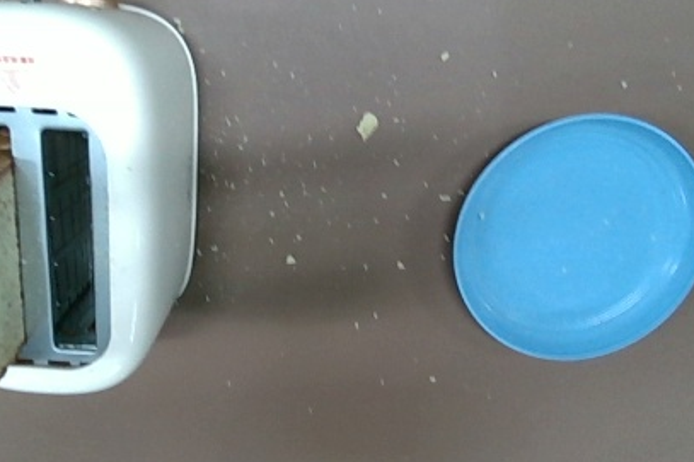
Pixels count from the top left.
Seen from the wrist camera, is moving the toaster toward the plate located at (584, 227) a move to the right or to the left? Answer in JSON. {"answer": "right"}
Does the plate located at (584, 227) have to move farther from or closer to the camera to get to the toaster? Answer in JSON. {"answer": "closer"}
The toaster is the goal: which vertical direction on screen gets the plate located at (584, 227) there? Answer in JSON. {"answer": "up"}
Would the plate located at (584, 227) be narrow enough to fit between fingers spread 45 cm apart? Answer in JSON. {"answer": true}
